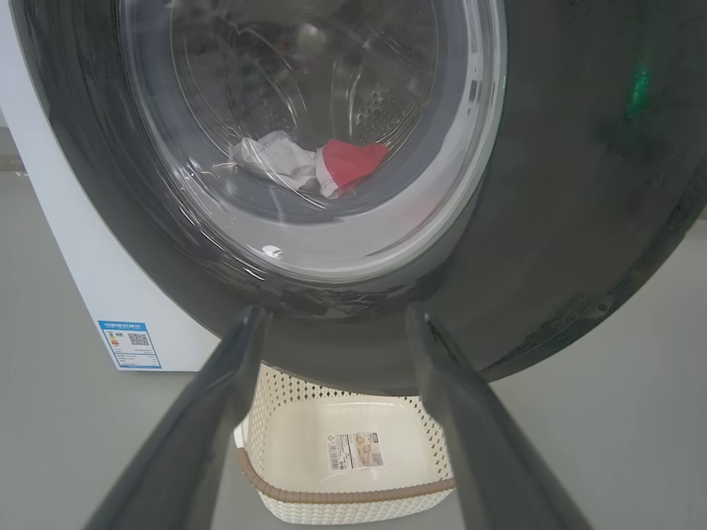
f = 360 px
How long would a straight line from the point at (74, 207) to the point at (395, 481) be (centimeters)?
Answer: 55.9
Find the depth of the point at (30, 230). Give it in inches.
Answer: 33.2
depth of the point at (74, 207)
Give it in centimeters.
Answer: 39.7
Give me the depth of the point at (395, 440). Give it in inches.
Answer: 22.7
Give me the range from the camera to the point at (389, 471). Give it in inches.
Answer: 21.0
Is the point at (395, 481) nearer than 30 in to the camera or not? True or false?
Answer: True
